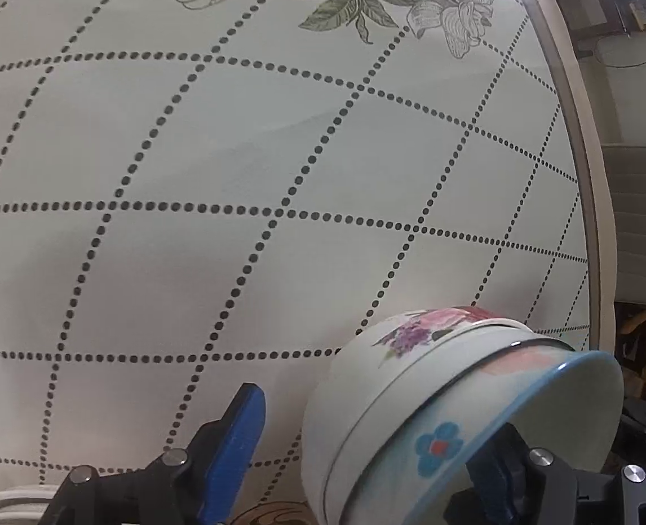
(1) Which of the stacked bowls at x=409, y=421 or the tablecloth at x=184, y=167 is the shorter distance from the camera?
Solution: stacked bowls
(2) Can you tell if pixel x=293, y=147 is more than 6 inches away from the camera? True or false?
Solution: false
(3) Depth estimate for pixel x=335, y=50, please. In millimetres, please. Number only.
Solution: 123
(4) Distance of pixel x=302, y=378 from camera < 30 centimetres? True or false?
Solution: true
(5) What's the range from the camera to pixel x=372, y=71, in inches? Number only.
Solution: 5.1
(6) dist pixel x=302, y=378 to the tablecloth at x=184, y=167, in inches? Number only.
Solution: 3.8
